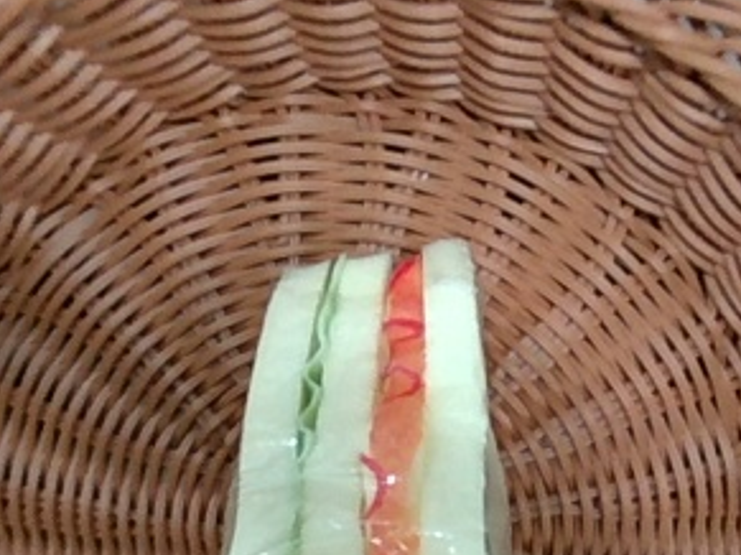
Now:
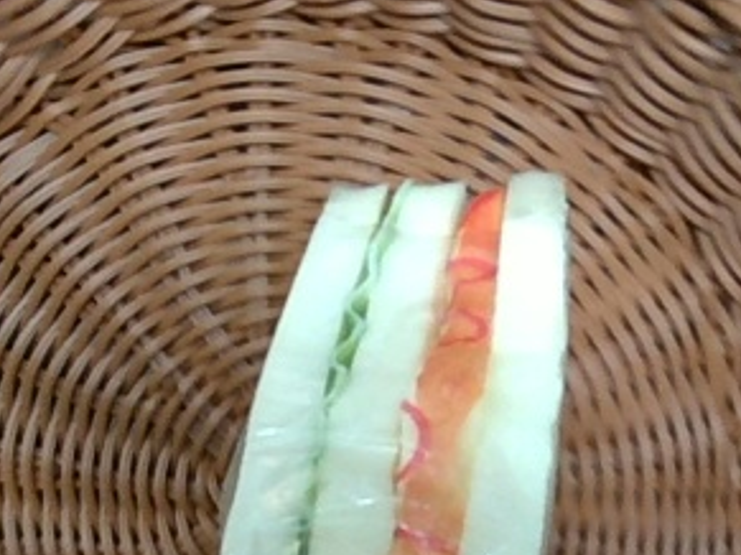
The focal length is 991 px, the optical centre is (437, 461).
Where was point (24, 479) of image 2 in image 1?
[83, 529]
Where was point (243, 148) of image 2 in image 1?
[275, 217]
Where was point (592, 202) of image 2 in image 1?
[602, 252]
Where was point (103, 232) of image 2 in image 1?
[147, 300]
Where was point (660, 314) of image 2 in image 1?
[671, 352]
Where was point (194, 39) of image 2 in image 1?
[226, 115]
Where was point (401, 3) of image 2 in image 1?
[418, 77]
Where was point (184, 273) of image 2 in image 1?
[225, 336]
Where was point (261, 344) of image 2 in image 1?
hidden
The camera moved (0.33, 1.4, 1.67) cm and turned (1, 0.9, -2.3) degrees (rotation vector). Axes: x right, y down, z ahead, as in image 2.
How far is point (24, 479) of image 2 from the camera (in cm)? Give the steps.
Same point in image 1: (83, 529)
Lens distortion: small
With the camera's turn undone = (83, 529) rotated by (-1, -0.9, 2.3) degrees = (62, 532)
Parallax in y = 532 - 479 = 53 px
Pixels from centre = 532 - 461 = 71 px
Depth = (focal length * move down - pixels from centre * move ahead) / parallax = (991 * 1.4 - 71 * 1.67) / 53 = (1387.4 - 118.57) / 53 = 1268.83 / 53 = 23.9 cm
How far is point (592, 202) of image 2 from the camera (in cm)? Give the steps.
Same point in image 1: (602, 252)
Lens distortion: small
With the camera's turn undone = (602, 252) rotated by (-1, -0.9, 2.3) degrees = (593, 277)
Parallax in y = 277 - 202 = 75 px
Pixels from centre = 277 - 461 = -184 px
Depth = (focal length * move down - pixels from centre * move ahead) / parallax = (991 * 1.4 - (-184) * 1.67) / 75 = (1387.4 - (-307.28)) / 75 = 1694.68 / 75 = 22.6 cm
